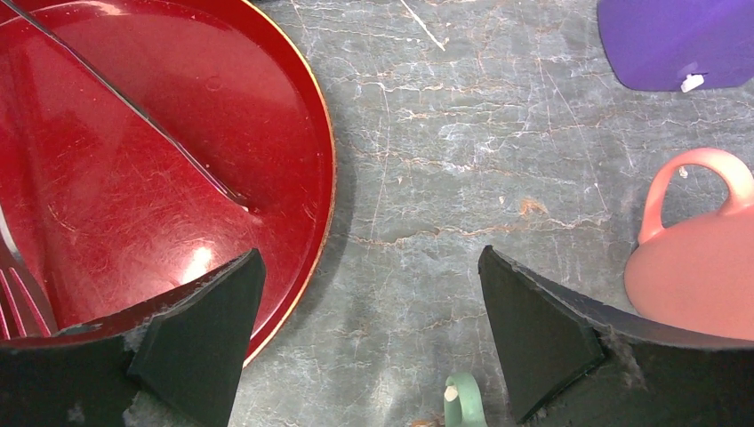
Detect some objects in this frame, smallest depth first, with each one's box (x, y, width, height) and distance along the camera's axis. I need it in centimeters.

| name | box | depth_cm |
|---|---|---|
| green mug | [444, 373, 43, 54] | 19.0 |
| pink mug | [624, 148, 130, 193] | 19.7 |
| red plate | [0, 0, 335, 363] | 24.2 |
| purple container | [598, 0, 156, 92] | 26.3 |

